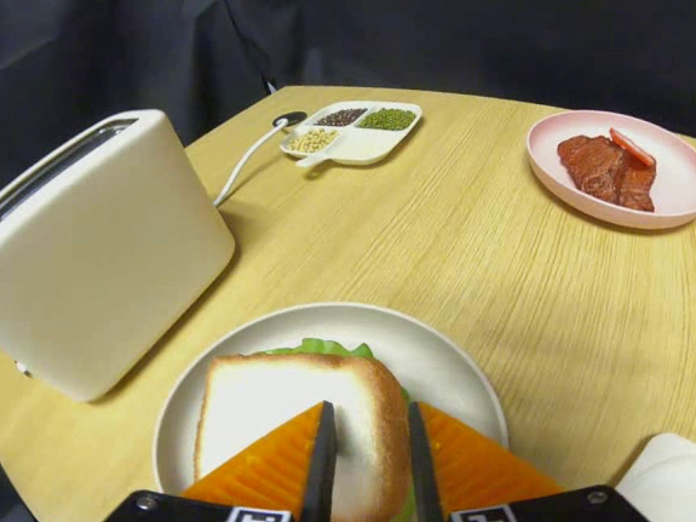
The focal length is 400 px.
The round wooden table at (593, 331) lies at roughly 223 mm from the camera.
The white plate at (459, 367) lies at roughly 203 mm from the camera.
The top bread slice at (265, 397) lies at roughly 158 mm from the camera.
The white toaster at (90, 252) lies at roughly 220 mm from the camera.
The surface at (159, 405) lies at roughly 252 mm from the camera.
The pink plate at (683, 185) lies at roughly 277 mm from the camera.
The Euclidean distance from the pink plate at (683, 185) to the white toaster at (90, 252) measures 502 mm.
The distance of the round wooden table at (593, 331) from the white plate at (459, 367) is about 104 mm.
